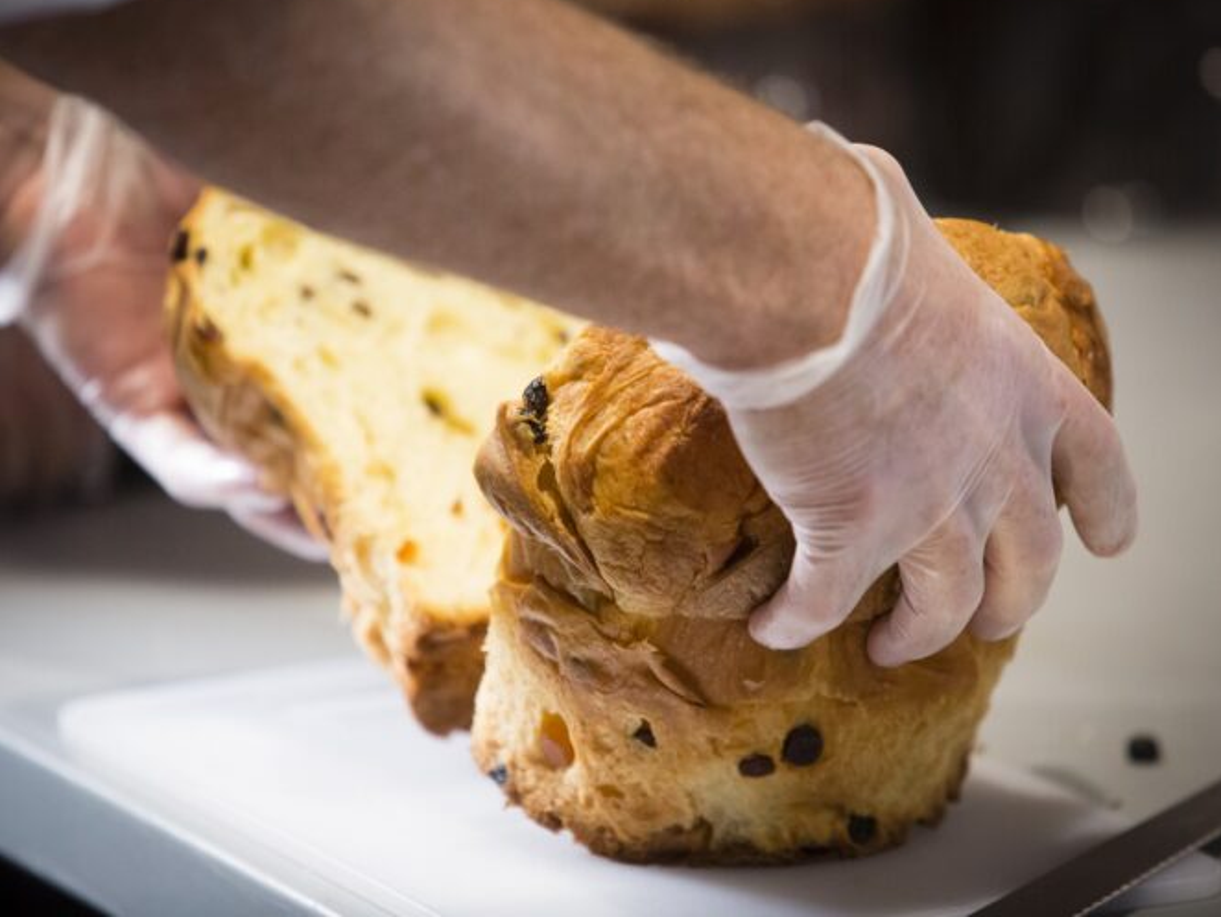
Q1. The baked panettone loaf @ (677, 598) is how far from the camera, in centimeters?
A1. 74.9 centimeters

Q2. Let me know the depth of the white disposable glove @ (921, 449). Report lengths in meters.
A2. 0.700 meters

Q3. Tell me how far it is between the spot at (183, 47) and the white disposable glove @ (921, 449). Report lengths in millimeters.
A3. 226 millimeters

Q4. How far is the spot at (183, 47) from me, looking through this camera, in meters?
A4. 0.613 meters

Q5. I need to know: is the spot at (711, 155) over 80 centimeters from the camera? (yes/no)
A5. No

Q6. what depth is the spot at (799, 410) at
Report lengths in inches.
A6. 26.9 inches

